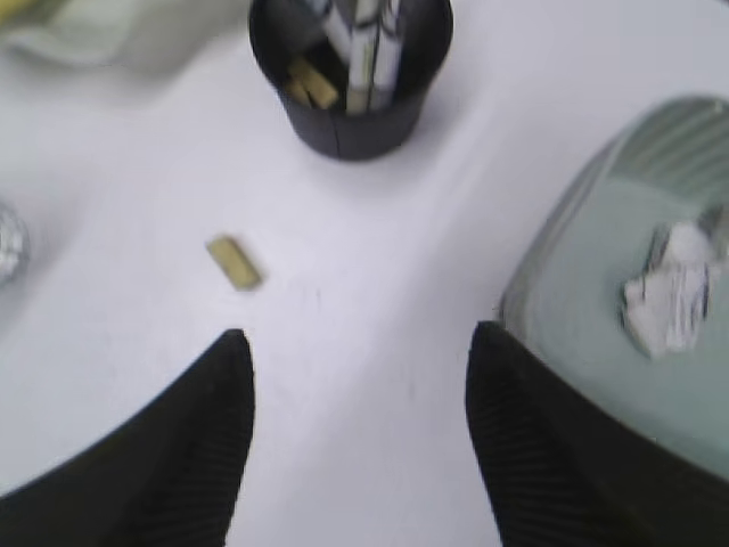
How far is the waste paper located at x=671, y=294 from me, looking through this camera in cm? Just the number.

29.6

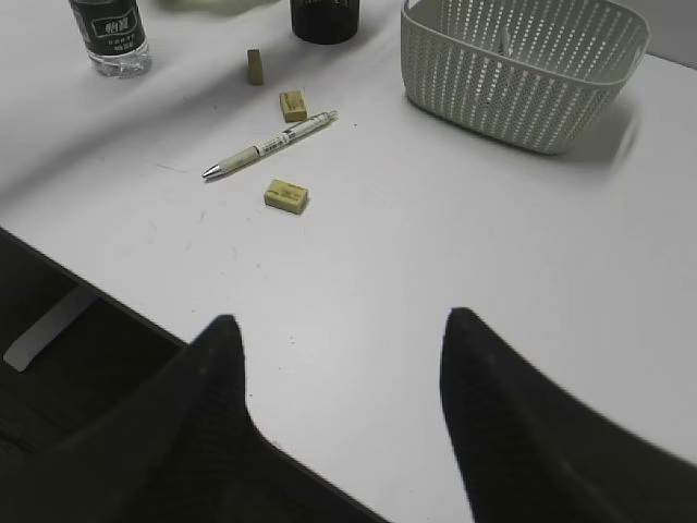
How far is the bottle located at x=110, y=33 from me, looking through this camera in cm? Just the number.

50.4

